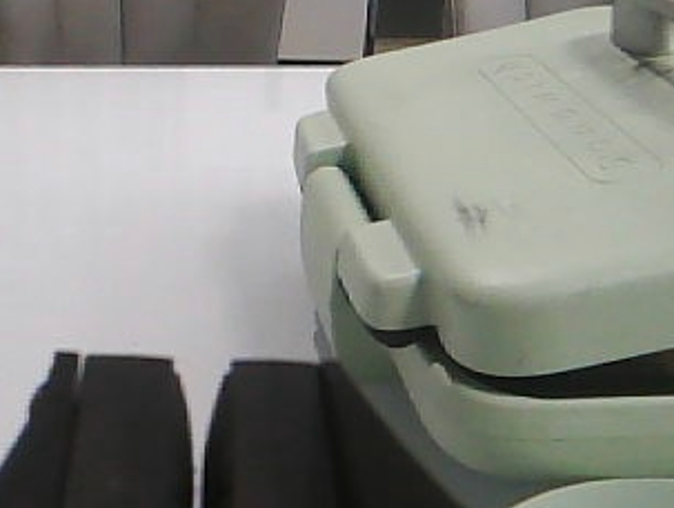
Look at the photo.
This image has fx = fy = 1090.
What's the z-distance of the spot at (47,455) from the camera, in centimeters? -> Approximately 9.2 centimeters.
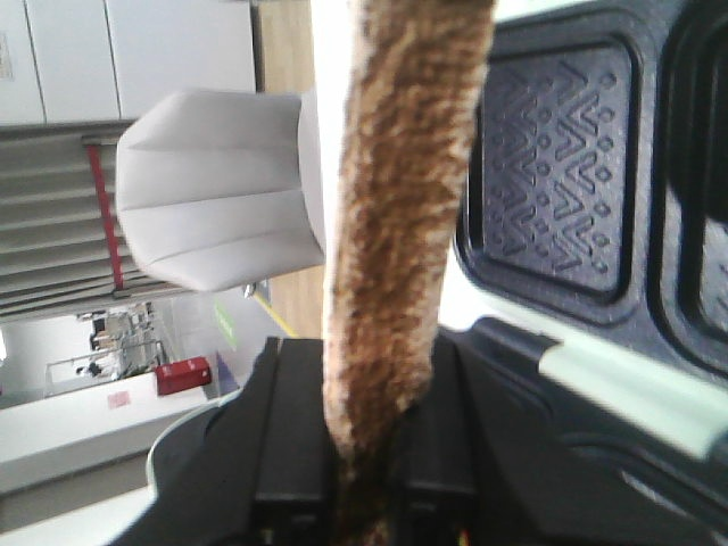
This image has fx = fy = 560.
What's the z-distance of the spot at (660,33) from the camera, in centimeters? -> Approximately 19.9 centimeters.
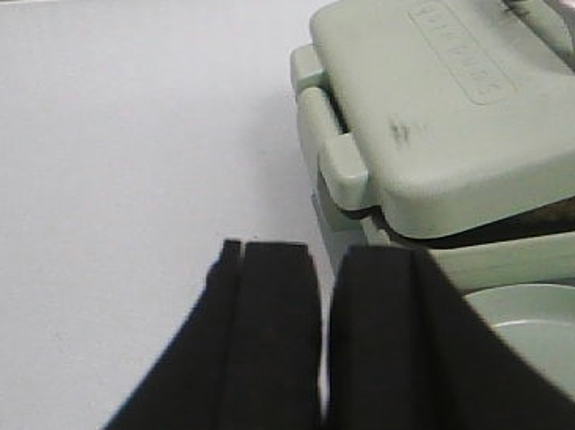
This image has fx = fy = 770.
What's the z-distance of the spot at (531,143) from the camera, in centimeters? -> Approximately 39.2 centimeters.
